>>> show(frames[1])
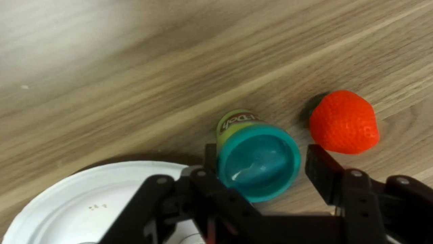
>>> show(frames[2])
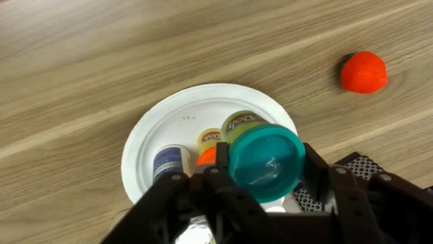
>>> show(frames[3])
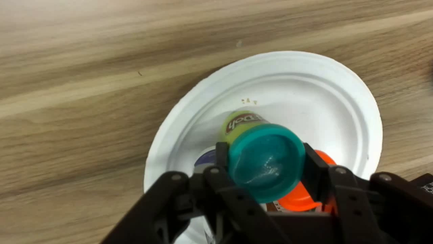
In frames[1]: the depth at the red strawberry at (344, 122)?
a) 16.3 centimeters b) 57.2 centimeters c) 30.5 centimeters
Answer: a) 16.3 centimeters
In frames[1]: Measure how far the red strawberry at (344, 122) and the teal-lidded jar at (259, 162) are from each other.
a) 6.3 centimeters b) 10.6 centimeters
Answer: a) 6.3 centimeters
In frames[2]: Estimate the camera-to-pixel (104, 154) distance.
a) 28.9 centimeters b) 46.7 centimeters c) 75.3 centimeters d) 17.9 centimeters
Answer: a) 28.9 centimeters
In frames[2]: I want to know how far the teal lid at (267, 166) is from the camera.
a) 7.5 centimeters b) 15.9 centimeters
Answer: b) 15.9 centimeters
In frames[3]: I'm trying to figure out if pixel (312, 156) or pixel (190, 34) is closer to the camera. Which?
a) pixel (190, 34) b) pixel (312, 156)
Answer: b) pixel (312, 156)
